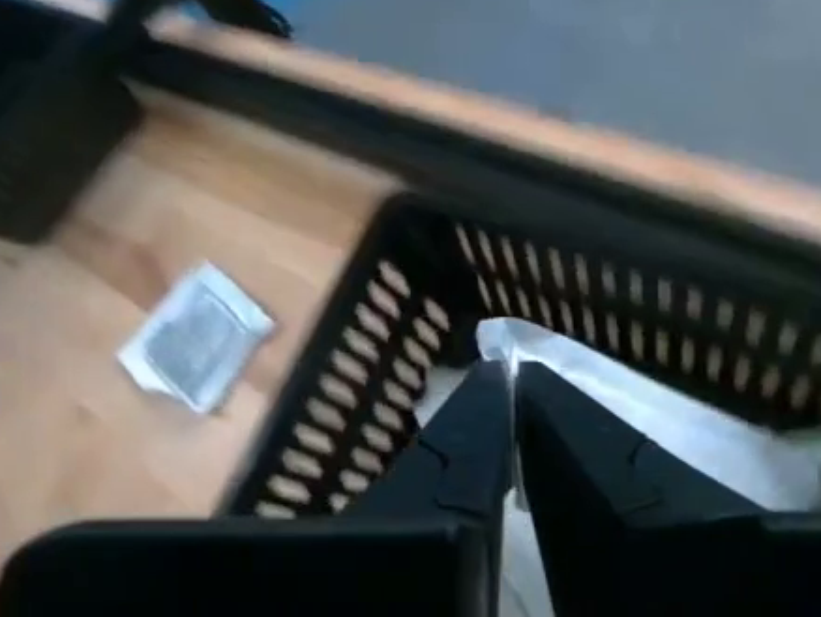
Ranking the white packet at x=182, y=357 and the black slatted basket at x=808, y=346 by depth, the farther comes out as the white packet.
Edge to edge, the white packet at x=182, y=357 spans 4.9 centimeters.
